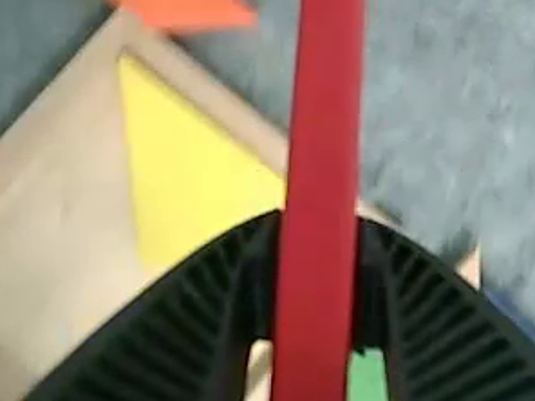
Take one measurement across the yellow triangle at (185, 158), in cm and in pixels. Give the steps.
Real span ≈ 3.8 cm
Opposite edges: (128, 165), (250, 152)
Span in pixels = sqrt((250 - 128)^2 + (165 - 152)^2) = 123 px
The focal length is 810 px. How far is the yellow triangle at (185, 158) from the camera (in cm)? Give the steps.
Distance from the camera = focal length * real span / span in pixels = 810 * 3.8 / 123 = 25.0 cm
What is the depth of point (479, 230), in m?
0.276
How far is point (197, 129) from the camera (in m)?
0.261
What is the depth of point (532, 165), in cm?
27.9
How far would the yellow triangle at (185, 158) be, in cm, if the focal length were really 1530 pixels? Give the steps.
Distance from the camera = focal length * real span / span in pixels = 1530 * 3.8 / 123 = 47.3 cm
